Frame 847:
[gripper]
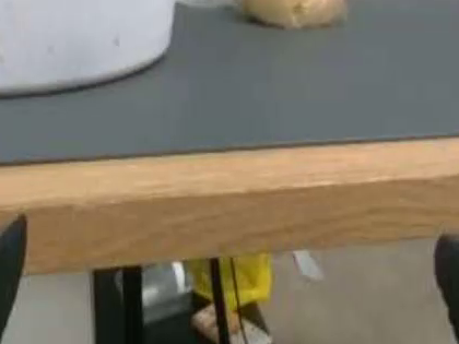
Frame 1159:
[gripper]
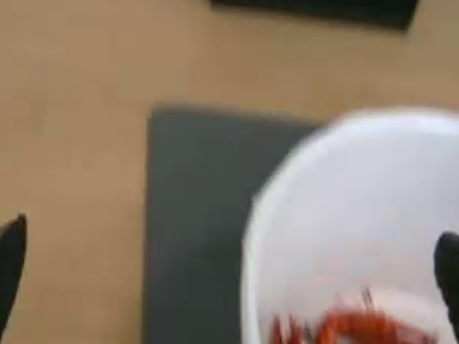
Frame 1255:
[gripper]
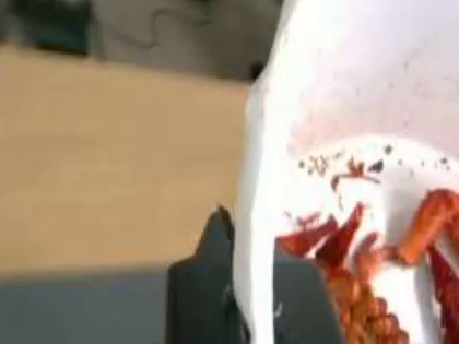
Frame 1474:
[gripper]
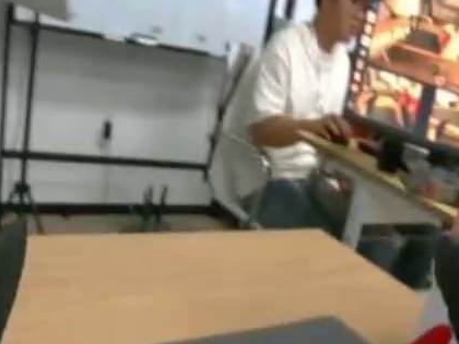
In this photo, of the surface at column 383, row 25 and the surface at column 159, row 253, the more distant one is the surface at column 383, row 25.
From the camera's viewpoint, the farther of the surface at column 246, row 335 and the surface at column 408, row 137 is the surface at column 408, row 137.
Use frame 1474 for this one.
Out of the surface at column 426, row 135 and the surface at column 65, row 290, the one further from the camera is the surface at column 426, row 135.
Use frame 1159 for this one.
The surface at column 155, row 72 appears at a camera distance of 46 cm.
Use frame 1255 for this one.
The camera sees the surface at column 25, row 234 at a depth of 45 cm.
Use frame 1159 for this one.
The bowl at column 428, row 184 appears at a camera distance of 30 cm.
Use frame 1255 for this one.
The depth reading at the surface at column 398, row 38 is 22 cm.
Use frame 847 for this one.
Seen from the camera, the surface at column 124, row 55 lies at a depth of 32 cm.
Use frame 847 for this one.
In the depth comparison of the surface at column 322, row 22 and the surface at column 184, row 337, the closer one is the surface at column 322, row 22.
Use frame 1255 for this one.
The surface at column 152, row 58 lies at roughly 249 cm from the camera.
